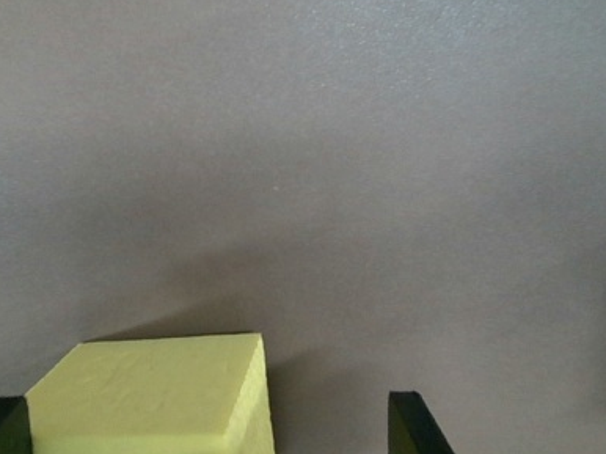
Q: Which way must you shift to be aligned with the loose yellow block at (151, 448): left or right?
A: left
